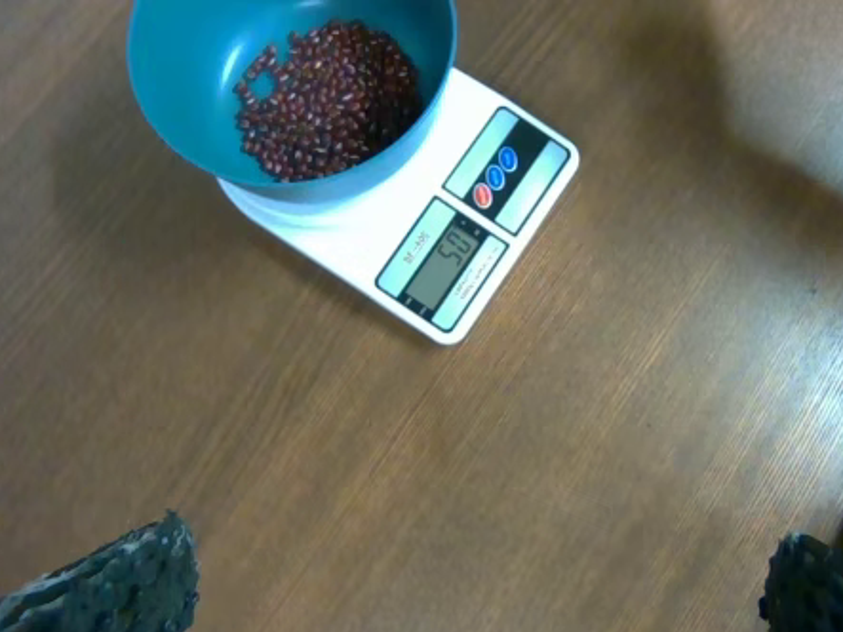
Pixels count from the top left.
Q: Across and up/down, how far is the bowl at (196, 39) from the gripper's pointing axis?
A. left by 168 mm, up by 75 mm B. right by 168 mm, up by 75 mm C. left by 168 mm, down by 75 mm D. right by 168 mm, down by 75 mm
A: A
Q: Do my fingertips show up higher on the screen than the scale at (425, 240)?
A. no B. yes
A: A
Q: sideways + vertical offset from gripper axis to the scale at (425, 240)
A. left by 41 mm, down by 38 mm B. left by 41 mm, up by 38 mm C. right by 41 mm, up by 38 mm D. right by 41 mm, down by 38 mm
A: A
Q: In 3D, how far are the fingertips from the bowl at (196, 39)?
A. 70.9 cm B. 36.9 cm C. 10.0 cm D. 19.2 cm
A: B
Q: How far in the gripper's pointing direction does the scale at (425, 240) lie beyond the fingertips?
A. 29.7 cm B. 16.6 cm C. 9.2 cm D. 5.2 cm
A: A
